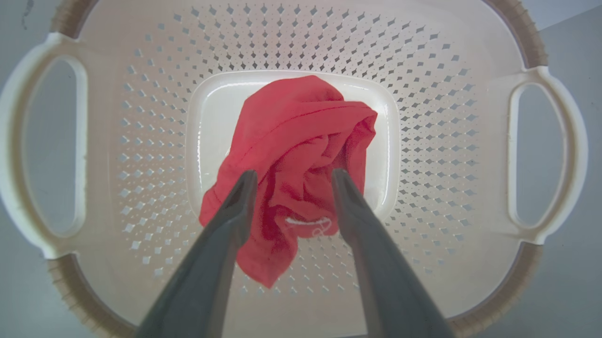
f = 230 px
### How far away from the viewer does the basket at pixel column 423, row 94 sit (inches)? Just the number.
9.8

### Does pixel column 129, row 18 fall at a range of less than 10 inches from the camera?
yes

### How do pixel column 349, row 45 and pixel column 515, row 218 compare, which is closer to the camera?
pixel column 515, row 218

### Report the depth value at pixel column 541, row 18. In inches, please. Just the number.
9.5

### What's the range from the camera to pixel column 305, row 65 (inches)? Just the number.
10.0

### Pixel column 391, row 194 nearer to the lens than pixel column 434, row 126?
no

